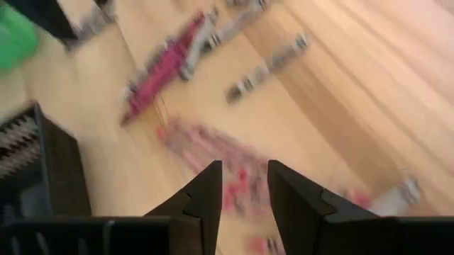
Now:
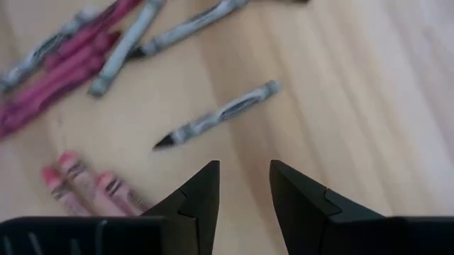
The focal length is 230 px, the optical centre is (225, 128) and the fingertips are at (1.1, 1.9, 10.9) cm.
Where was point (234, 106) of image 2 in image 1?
[278, 60]
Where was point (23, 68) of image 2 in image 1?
[141, 75]
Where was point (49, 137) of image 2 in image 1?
[158, 112]
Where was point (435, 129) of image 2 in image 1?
out of view
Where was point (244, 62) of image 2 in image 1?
[278, 33]
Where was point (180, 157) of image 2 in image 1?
[250, 106]
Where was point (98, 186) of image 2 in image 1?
[193, 135]
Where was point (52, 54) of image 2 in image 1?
[156, 63]
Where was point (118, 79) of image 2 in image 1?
[197, 68]
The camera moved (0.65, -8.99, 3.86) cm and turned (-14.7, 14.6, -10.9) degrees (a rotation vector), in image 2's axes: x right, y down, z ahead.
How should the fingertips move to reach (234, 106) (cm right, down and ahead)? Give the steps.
Match in image 1: (278, 60)
Lens distortion: small
With the camera's turn undone = (278, 60) rotated by (14.7, -14.6, 10.9) degrees = (240, 0)
Parallax in y = 0 - 106 = -106 px
Pixels from centre = 0 - 128 = -128 px
Depth = (focal length × move down - pixels from centre × move ahead) / parallax = (230 × (-8.99) - (-128) × 3.86) / (-106) = (-2067.7 - (-494.08)) / (-106) = -1573.62 / (-106) = 14.8 cm
Right of the camera = (x - centre x) × depth / focal length = (234 - 225) × 14.8 / 230 = 0.6 cm
Down from the camera = (y - centre y) × depth / focal length = (106 - 128) × 14.8 / 230 = -1.4 cm
From the fingertips = (right, down, depth) - fingertips = (0.6, -1.4, 14.8) - (1.1, 1.9, 10.9) = (-0.5, -3.3, 3.9) cm
Is that point where the fingertips would close? no
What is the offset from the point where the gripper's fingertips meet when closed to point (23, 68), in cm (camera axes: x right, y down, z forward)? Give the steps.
Match in image 1: (141, 75)
Lens distortion: small
With the camera's turn undone = (141, 75) rotated by (14.7, -14.6, 10.9) degrees = (72, -33)
Parallax in y = -33 - 68 = -101 px
Pixels from centre = -33 - 128 = -161 px
Depth = (focal length × move down - pixels from centre × move ahead) / parallax = (230 × (-8.99) - (-161) × 3.86) / (-101) = (-2067.7 - (-621.46)) / (-101) = -1446.24 / (-101) = 14.3 cm
Right of the camera ≈ -12.7 cm
Down from the camera ≈ -3.8 cm
From the fingertips = (right, down, depth) - fingertips = (-12.7, -3.8, 14.3) - (1.1, 1.9, 10.9) = (-13.8, -5.7, 3.4) cm
Is that point where the fingertips would close? no
